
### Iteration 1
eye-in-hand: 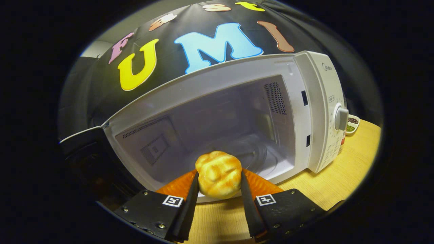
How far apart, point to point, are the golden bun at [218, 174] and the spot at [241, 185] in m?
0.031 m

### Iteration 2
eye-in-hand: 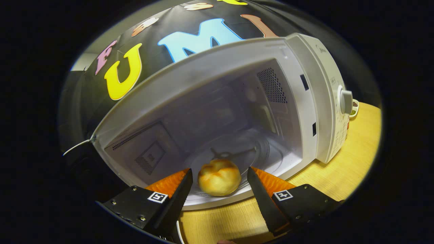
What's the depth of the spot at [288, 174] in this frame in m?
0.146 m
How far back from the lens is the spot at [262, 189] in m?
0.084 m
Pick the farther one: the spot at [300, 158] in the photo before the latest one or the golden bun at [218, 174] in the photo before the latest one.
The spot at [300, 158] in the photo before the latest one
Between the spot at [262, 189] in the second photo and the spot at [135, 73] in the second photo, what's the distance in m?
0.611 m

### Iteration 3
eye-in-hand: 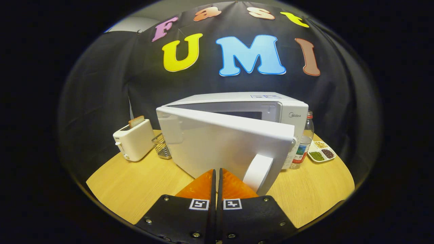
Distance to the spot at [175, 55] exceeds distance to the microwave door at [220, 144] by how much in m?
0.383 m
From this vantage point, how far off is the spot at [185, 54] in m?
0.521 m
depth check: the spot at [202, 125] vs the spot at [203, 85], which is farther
The spot at [203, 85]
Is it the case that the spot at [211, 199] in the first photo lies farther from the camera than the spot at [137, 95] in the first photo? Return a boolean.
False
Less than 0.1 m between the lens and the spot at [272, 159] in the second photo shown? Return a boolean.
False
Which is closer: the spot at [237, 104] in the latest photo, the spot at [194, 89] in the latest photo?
The spot at [237, 104] in the latest photo
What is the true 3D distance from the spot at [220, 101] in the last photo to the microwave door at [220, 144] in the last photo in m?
0.133 m
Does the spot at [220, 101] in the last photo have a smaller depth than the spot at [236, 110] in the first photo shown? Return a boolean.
True
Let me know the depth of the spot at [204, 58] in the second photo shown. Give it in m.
0.086 m
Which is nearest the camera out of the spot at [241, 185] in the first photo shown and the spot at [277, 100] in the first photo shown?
The spot at [241, 185] in the first photo shown
